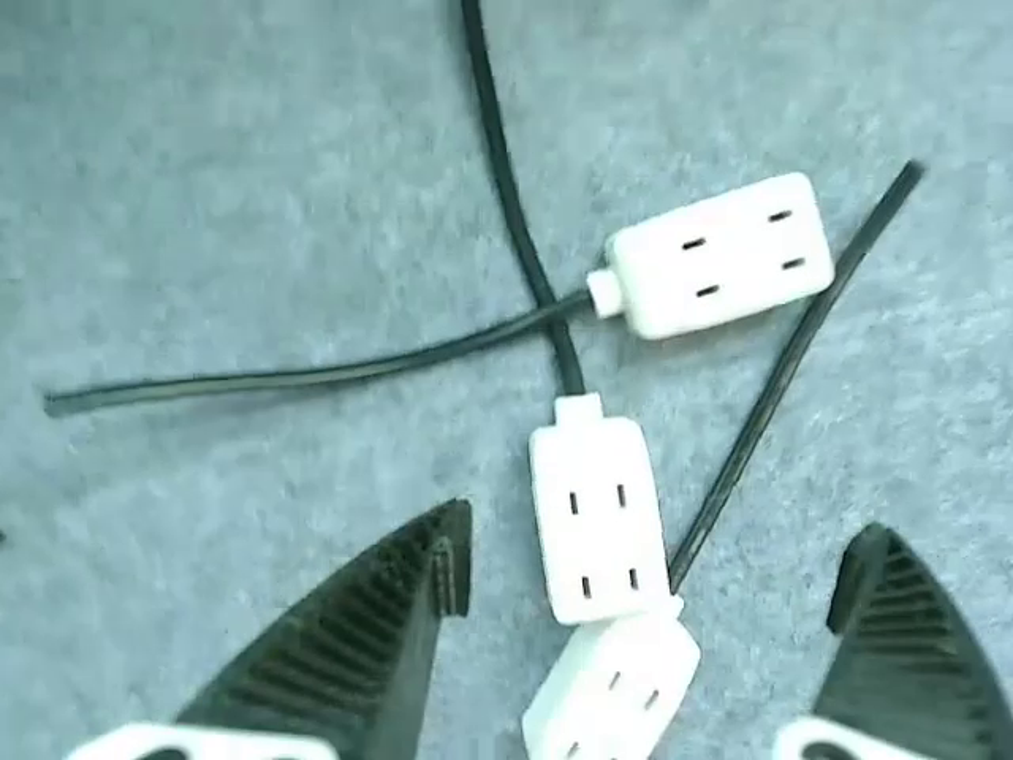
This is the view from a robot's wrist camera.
the white plug at (744, 252) range from camera (millimeters) = 185
object length the white plug at (744, 252) (millimeters) = 62
width across the white plug at (744, 252) (millimeters) = 31
